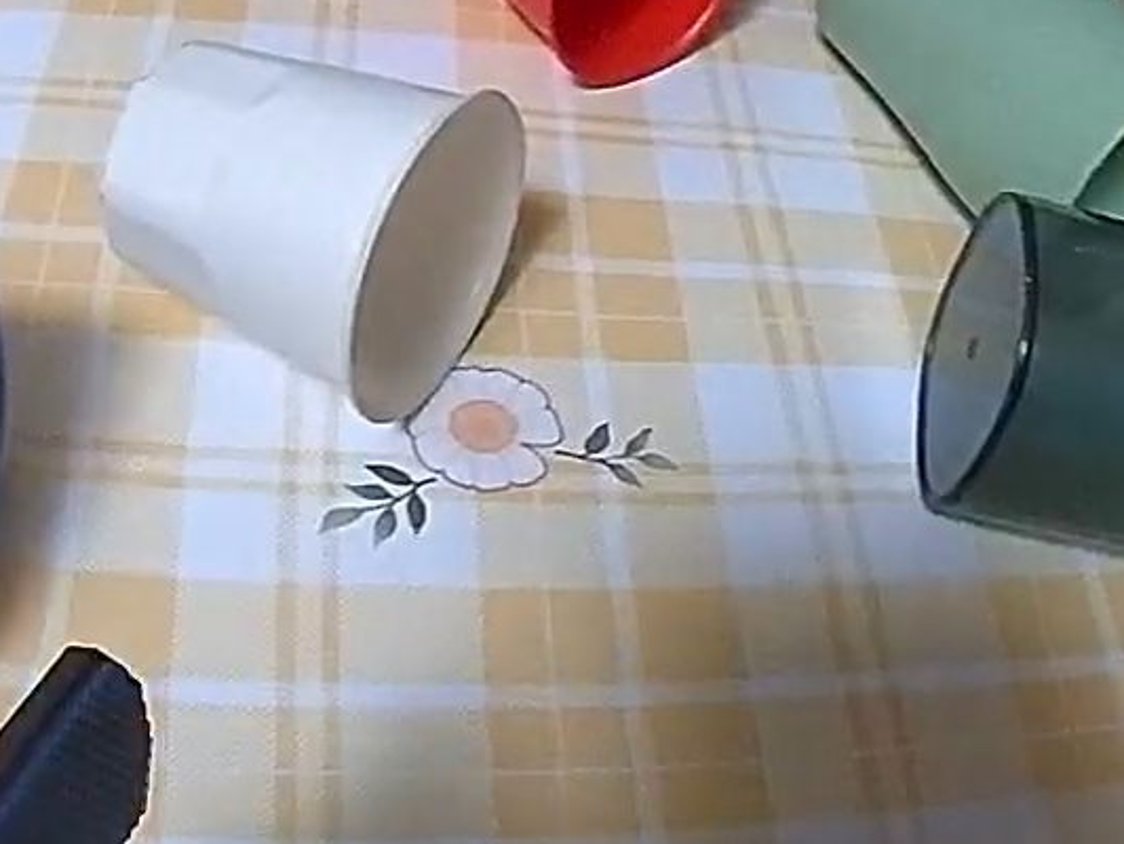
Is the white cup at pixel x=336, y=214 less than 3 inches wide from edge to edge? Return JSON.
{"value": true}
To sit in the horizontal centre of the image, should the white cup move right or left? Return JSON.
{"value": "right"}
